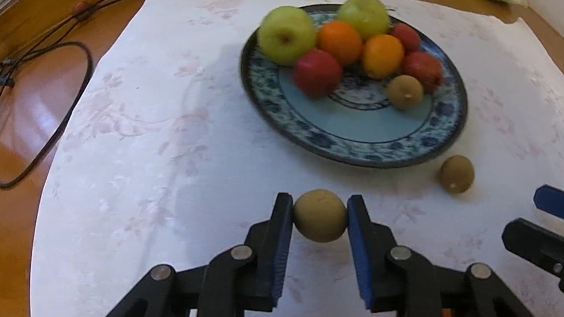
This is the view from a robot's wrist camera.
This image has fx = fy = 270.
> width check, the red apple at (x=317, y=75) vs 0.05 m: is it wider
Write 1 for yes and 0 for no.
0
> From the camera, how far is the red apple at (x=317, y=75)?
16.7 cm.
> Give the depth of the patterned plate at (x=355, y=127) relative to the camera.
17.5 cm.
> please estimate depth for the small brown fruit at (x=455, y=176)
15.0 cm.
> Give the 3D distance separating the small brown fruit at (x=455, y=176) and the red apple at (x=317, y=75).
10.7 cm.
